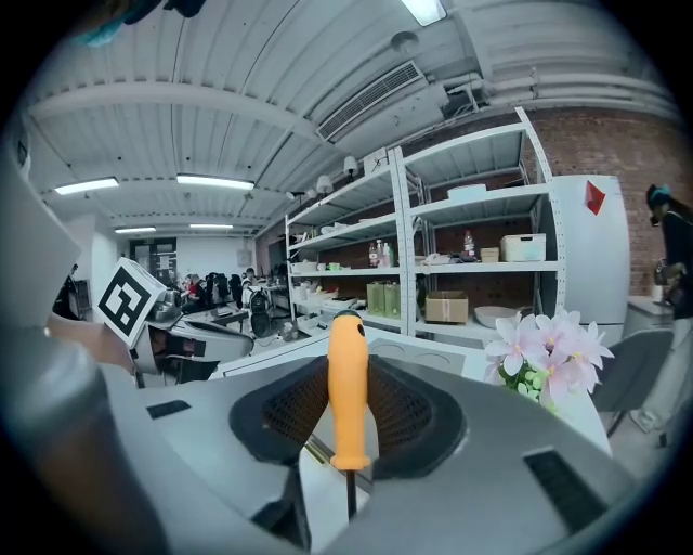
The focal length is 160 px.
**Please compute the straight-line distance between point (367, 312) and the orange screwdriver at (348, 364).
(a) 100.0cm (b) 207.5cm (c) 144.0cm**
(c) 144.0cm

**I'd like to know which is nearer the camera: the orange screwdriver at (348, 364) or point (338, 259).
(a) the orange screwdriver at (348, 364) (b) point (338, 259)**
(a) the orange screwdriver at (348, 364)

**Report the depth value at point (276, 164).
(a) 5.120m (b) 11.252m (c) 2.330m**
(c) 2.330m

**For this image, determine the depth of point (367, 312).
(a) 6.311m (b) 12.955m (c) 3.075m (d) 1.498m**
(d) 1.498m

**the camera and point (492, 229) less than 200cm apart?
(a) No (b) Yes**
(b) Yes

